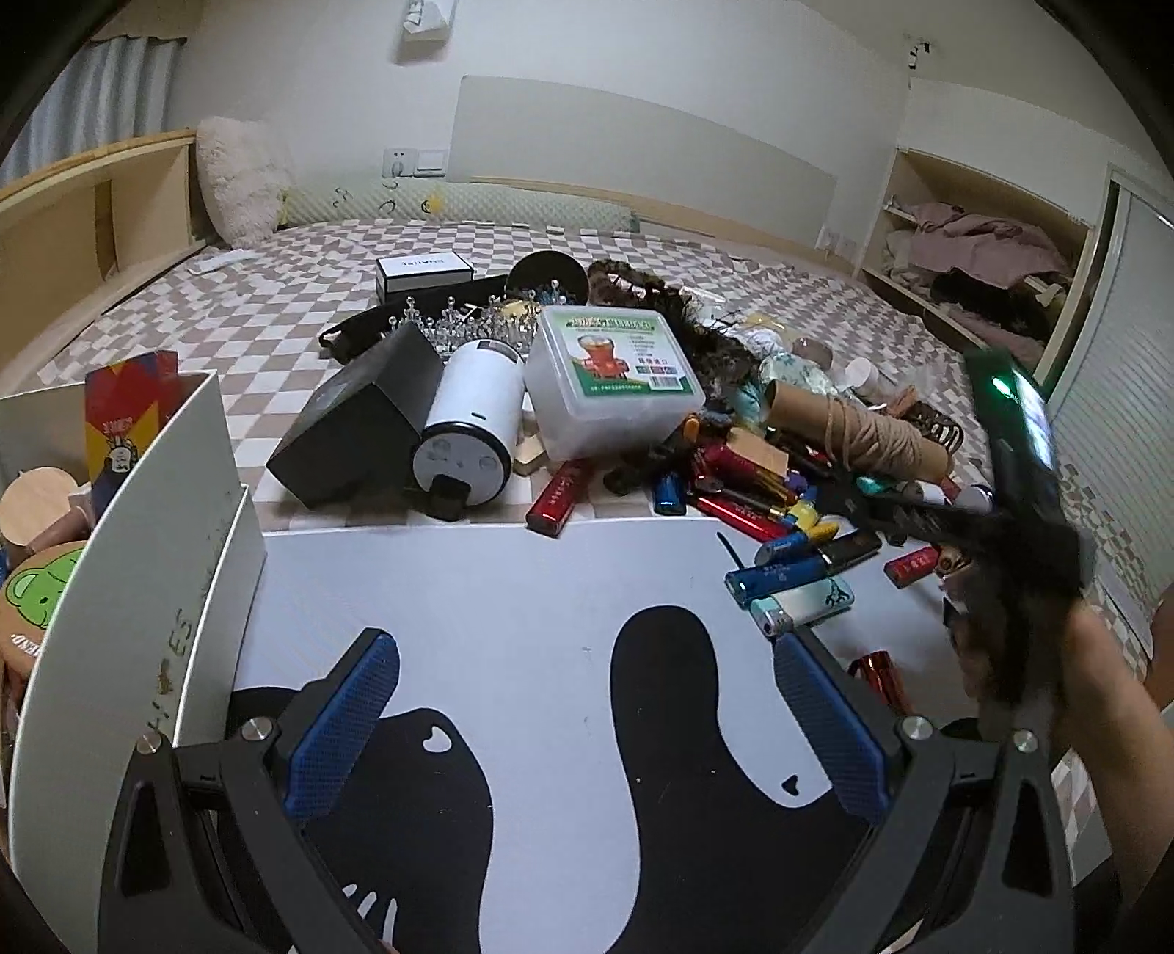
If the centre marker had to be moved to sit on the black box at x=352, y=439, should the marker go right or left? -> Left
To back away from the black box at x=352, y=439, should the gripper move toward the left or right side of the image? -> Right
